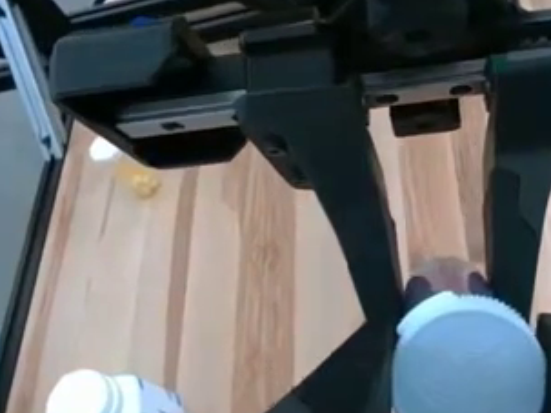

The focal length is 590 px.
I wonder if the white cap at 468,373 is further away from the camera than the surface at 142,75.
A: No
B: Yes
A
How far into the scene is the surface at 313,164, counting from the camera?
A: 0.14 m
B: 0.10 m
A
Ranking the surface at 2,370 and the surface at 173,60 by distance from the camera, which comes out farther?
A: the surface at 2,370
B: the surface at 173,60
A
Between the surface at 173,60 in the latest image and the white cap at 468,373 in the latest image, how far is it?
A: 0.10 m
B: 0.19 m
A
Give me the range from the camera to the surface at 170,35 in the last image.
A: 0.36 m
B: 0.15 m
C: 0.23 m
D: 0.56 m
B
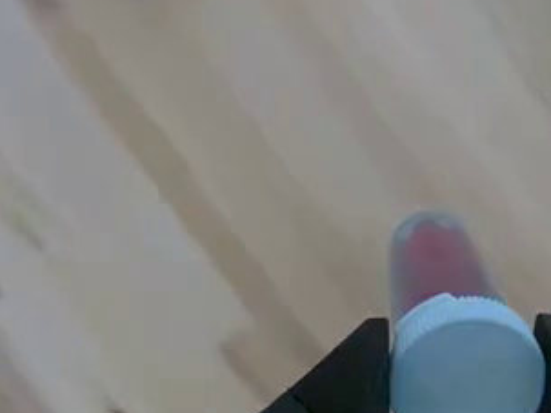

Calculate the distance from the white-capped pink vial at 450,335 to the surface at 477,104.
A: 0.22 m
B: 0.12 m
B
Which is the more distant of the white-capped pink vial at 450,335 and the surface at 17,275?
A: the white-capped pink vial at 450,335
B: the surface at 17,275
B
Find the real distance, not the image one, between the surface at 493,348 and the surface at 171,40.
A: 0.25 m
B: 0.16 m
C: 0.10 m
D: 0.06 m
B
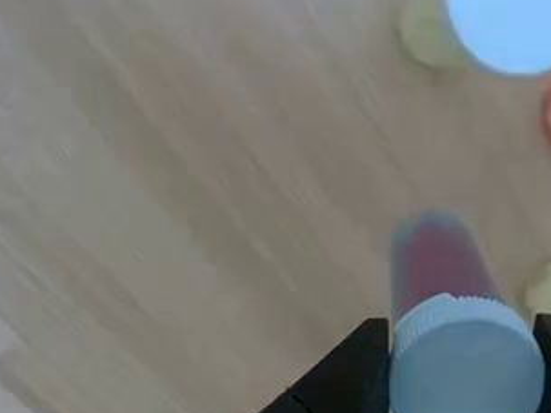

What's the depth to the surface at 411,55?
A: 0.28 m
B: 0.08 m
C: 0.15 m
C
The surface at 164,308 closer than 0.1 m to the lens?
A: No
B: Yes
A
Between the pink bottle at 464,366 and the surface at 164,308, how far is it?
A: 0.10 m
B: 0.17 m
A
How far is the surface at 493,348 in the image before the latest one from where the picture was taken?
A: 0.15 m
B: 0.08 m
B
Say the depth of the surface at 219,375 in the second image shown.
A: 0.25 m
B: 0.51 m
A
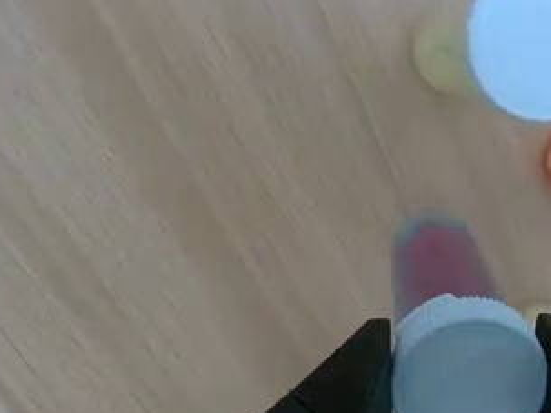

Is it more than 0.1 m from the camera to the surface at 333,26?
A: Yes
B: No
A
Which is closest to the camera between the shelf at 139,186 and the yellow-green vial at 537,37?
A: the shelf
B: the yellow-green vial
B
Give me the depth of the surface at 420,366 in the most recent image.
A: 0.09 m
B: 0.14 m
A
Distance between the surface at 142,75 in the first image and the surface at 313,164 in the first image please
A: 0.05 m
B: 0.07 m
A
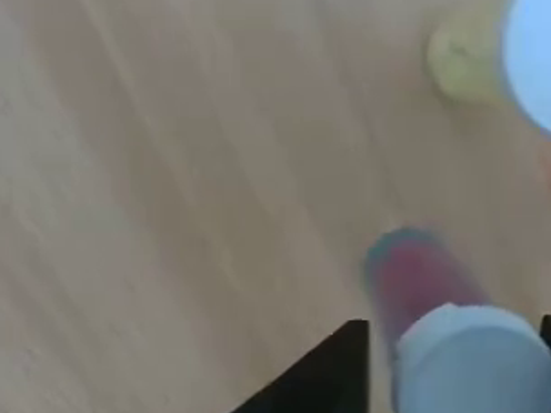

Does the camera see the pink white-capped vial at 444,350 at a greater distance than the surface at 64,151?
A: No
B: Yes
A
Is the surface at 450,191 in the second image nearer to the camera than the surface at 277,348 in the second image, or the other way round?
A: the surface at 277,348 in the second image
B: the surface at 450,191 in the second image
B
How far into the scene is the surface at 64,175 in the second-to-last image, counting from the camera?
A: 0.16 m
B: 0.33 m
A
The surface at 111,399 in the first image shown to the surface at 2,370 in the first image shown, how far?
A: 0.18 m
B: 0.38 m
A
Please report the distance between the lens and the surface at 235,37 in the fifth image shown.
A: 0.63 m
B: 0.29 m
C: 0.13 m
C
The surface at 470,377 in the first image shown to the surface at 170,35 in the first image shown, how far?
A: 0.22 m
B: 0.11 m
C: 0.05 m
B
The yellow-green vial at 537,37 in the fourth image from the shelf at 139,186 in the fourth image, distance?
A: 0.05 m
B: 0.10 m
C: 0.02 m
B
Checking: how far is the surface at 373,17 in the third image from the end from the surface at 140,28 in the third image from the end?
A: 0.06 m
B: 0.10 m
A
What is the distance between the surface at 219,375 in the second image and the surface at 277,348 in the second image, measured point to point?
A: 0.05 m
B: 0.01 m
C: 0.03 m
C
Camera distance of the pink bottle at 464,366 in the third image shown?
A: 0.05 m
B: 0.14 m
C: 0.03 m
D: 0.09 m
D
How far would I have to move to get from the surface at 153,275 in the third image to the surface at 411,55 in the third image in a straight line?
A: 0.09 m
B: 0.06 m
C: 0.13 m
A
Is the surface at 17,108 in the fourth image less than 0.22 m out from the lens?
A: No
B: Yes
B
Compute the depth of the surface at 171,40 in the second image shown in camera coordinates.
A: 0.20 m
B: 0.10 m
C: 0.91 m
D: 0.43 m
A
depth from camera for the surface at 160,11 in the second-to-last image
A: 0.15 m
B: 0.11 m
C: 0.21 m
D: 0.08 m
A
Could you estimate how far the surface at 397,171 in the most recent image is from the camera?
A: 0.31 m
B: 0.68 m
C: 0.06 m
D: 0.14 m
D
